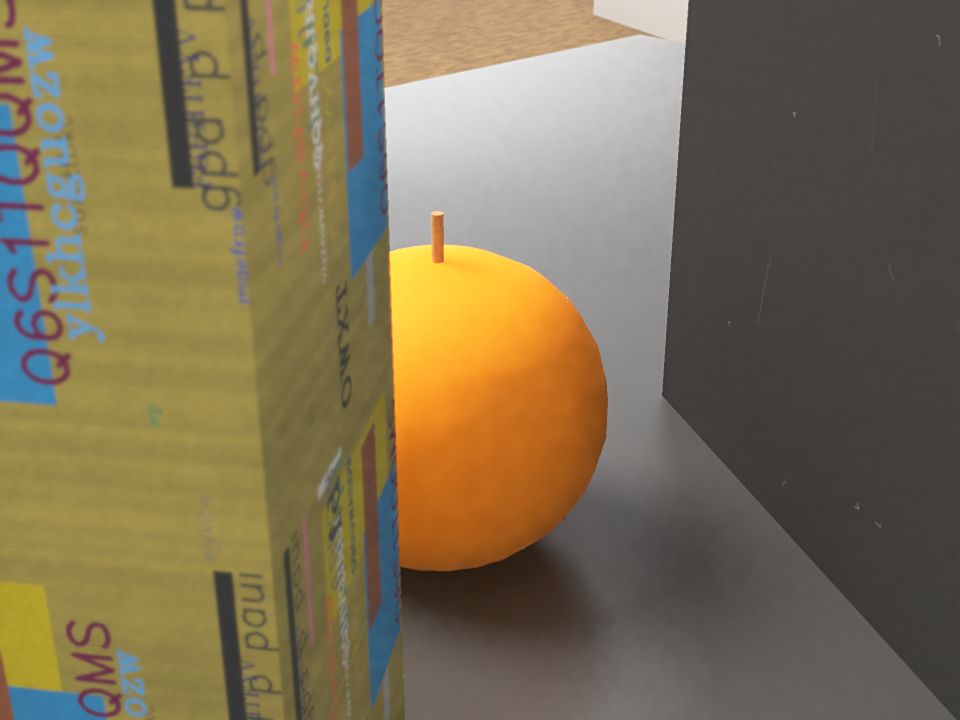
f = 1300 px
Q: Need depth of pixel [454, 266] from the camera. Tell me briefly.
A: It's 260 mm away.
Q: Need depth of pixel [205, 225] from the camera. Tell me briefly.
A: It's 119 mm away.
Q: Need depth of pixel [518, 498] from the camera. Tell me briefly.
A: It's 250 mm away.
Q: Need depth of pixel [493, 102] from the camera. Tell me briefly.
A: It's 640 mm away.
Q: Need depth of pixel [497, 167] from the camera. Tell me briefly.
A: It's 542 mm away.
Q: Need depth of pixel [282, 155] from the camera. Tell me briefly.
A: It's 129 mm away.
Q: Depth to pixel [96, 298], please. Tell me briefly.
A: It's roughly 124 mm from the lens.
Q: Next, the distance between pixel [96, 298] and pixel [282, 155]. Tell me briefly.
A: I'd say 23 mm.
